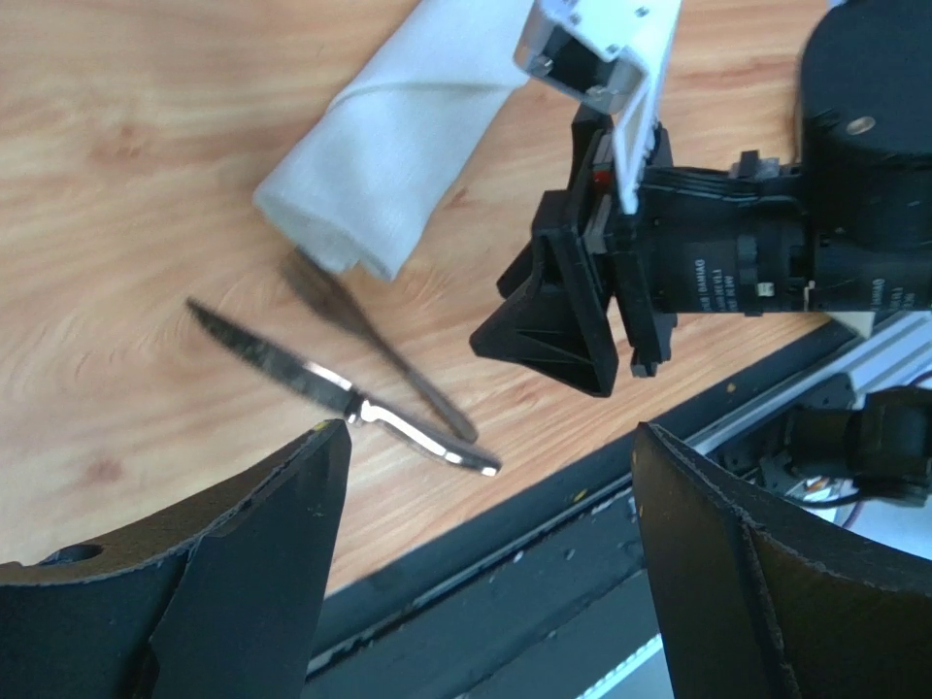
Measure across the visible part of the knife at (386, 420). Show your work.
True span ≈ 20.5 cm
Opposite edges: (199, 323), (492, 475)
Span in the image = √((492 - 199)² + (475 - 323)²) = 330 px
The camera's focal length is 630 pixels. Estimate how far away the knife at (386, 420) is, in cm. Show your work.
Distance from the camera = focal length · true span / span in the image = 630 · 20.5 / 330 = 39.1 cm
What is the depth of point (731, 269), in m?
0.232
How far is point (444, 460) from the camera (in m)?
0.411
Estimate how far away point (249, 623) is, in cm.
8.8
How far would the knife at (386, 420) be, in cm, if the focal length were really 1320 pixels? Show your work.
Distance from the camera = focal length · true span / span in the image = 1320 · 20.5 / 330 = 82.0 cm
